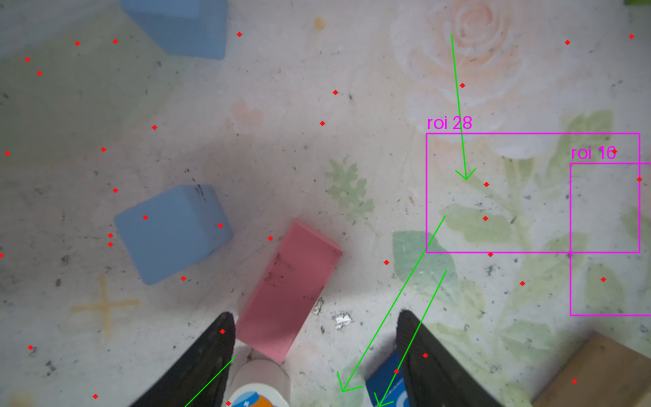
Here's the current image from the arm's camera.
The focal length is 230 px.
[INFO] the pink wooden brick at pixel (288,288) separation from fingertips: 0.024m
